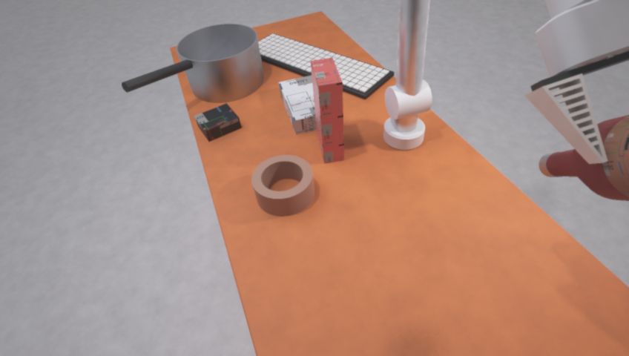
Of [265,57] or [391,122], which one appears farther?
[265,57]

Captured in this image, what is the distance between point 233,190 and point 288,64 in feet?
1.48

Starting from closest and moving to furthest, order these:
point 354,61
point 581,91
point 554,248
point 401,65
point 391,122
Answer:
point 581,91 < point 554,248 < point 401,65 < point 391,122 < point 354,61

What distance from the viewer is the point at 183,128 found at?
215.6 centimetres

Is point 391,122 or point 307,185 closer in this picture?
point 307,185

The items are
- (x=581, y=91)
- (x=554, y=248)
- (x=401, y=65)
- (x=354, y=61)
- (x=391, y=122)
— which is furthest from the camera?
(x=354, y=61)

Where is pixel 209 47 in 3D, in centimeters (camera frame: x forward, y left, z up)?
(101.8, 28.6, 35.7)

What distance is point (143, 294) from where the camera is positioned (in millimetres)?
1434

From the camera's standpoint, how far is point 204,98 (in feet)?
3.08

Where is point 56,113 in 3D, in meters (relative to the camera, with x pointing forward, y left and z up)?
(2.368, 1.638, 0.407)

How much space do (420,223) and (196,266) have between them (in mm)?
1122

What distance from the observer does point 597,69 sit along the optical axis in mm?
309

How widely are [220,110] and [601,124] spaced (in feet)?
2.33

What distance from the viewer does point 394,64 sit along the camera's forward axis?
8.117ft

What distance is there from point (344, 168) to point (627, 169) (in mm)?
488

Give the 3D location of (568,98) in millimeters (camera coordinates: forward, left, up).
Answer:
(303, -206, 65)

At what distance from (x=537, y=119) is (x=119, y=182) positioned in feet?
7.19

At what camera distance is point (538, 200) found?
160.4 cm

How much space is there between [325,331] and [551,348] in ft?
0.96

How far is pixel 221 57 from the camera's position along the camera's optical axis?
1.05 meters

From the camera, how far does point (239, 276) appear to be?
1.934 ft

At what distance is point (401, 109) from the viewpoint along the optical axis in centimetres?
69.4

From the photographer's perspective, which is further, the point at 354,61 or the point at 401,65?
the point at 354,61
